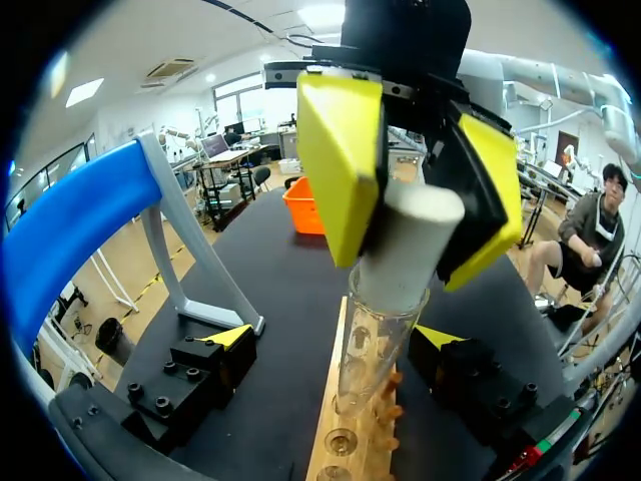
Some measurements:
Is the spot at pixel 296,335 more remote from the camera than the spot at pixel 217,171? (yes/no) No
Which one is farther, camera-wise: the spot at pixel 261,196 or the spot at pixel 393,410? spot at pixel 261,196
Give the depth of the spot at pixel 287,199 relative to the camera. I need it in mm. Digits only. 403
